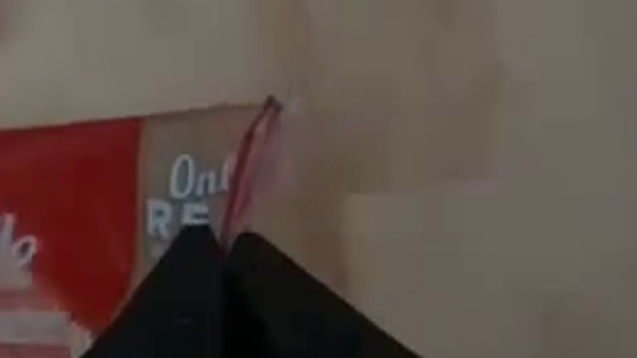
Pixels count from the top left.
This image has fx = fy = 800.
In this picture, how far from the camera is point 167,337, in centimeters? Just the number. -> 7.2
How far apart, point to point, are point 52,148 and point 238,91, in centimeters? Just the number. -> 5.5
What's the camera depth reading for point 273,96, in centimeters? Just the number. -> 22.6
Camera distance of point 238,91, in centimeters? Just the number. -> 22.5
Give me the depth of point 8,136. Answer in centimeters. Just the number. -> 21.8
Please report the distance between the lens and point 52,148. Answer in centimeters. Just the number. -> 21.6
